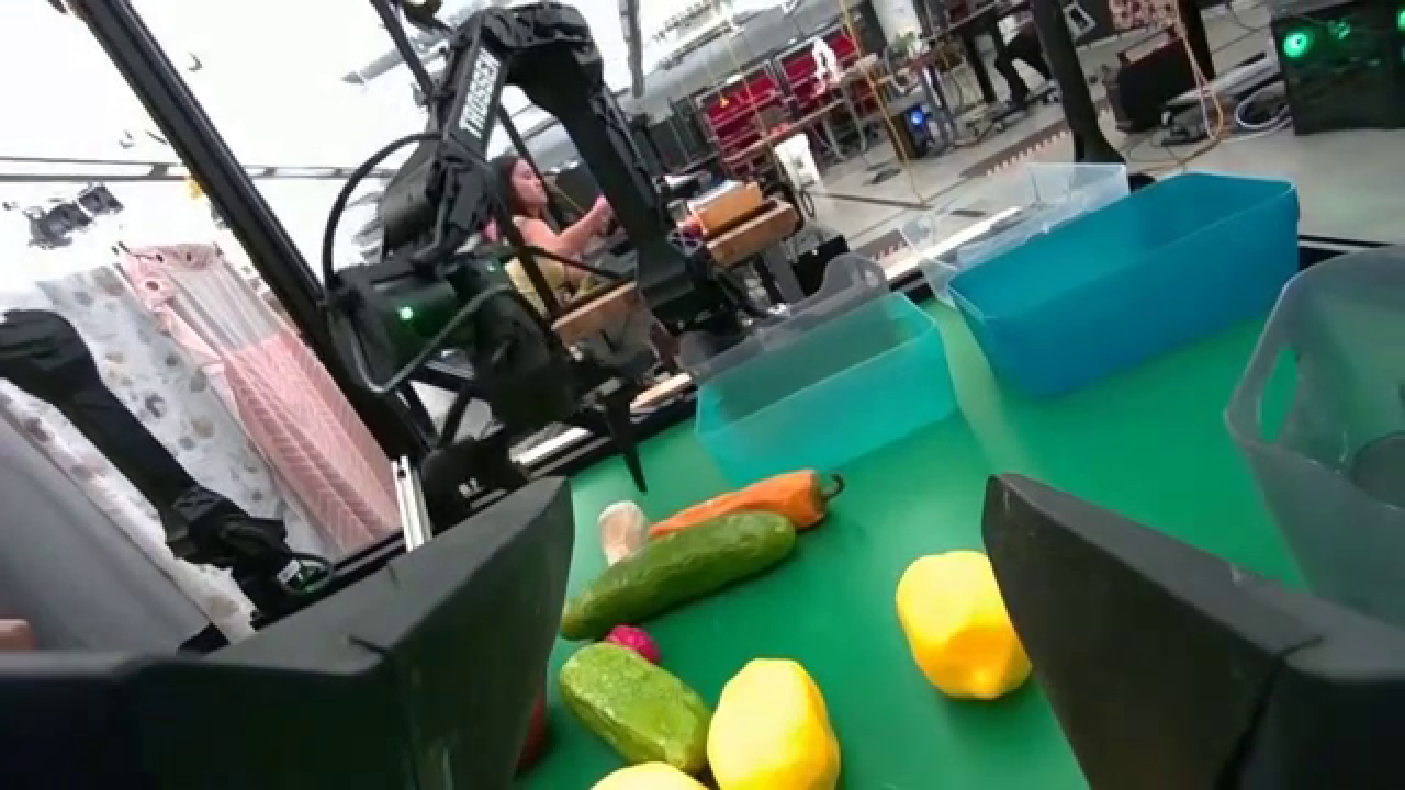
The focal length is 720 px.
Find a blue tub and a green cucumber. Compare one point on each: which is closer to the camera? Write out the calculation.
Blue tub: at (837, 393), depth ~ 53.9 cm
Green cucumber: at (725, 549), depth ~ 45.5 cm
Depths: 45.5 < 53.9
Closer to the camera: green cucumber
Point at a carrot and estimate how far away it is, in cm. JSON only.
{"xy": [787, 494], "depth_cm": 48.6}
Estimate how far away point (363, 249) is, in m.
0.443
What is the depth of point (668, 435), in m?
0.858
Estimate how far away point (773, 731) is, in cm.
29.2
